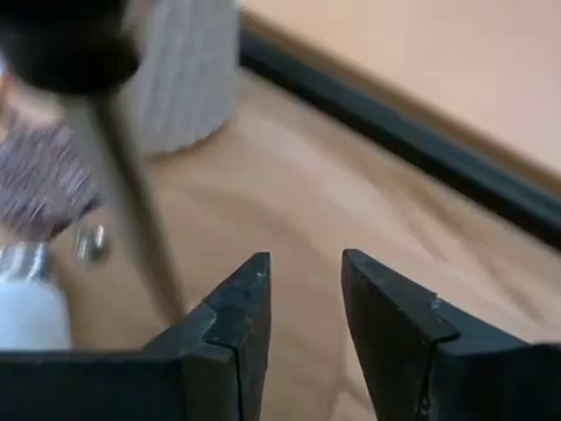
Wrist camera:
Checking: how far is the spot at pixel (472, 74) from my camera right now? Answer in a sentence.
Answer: Relative to the camera, the spot at pixel (472, 74) sits at a depth of 322mm.
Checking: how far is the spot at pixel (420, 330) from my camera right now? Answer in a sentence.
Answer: Relative to the camera, the spot at pixel (420, 330) sits at a depth of 63mm.
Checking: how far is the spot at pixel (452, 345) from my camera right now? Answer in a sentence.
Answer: Relative to the camera, the spot at pixel (452, 345) sits at a depth of 58mm.
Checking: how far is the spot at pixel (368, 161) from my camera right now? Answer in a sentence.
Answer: Relative to the camera, the spot at pixel (368, 161) sits at a depth of 248mm.
